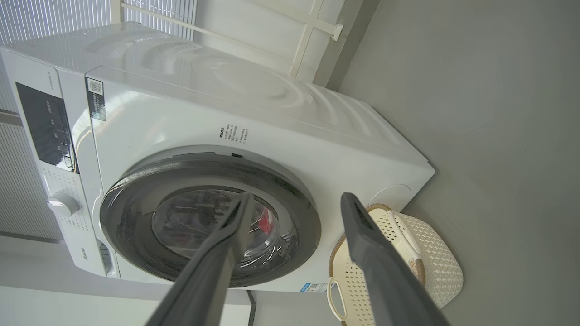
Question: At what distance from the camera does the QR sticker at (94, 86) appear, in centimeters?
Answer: 33.4

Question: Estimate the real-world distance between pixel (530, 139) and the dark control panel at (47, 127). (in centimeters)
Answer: 85.4

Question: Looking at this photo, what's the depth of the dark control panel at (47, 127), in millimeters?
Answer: 365

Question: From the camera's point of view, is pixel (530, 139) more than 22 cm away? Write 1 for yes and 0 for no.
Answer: 1

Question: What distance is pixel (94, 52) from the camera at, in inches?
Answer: 15.5

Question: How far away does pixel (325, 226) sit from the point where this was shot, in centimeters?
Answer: 59.9

